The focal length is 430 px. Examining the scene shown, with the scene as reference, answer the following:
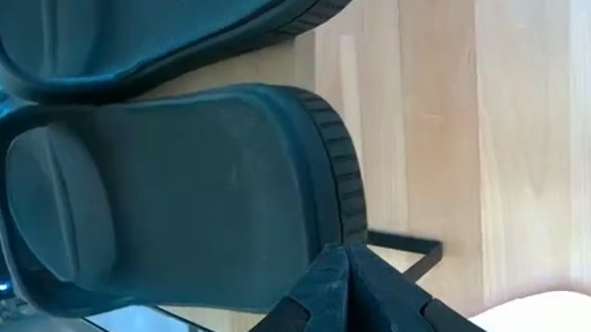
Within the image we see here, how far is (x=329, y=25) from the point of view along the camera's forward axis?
0.994ft

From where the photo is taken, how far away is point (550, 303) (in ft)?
0.715

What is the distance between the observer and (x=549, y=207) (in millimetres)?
222

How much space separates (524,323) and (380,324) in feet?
0.619

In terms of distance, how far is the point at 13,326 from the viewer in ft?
8.670

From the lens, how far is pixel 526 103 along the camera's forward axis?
0.743ft

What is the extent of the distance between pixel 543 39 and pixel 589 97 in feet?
0.123

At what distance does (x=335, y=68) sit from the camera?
30.1cm

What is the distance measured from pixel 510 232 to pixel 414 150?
0.074 meters

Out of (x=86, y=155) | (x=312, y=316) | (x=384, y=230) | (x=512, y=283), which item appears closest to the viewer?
(x=312, y=316)

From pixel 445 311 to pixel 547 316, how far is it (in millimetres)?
187

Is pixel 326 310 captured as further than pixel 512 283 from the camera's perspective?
No

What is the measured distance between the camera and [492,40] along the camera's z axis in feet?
0.773

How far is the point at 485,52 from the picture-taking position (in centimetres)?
23.8

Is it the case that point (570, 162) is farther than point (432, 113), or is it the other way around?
point (432, 113)

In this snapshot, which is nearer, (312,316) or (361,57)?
(312,316)

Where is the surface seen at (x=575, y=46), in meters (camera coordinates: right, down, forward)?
(0.139, -0.059, 0.211)

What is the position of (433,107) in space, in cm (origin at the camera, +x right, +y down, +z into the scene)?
(8.4, -3.5, 25.9)

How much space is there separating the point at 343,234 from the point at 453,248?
155 millimetres

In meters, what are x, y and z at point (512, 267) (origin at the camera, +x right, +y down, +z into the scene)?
(0.123, 0.058, 0.236)

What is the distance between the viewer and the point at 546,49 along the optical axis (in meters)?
0.219

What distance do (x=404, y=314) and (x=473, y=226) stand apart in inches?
7.99

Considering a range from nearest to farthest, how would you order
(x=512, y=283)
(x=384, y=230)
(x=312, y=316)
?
1. (x=312, y=316)
2. (x=512, y=283)
3. (x=384, y=230)
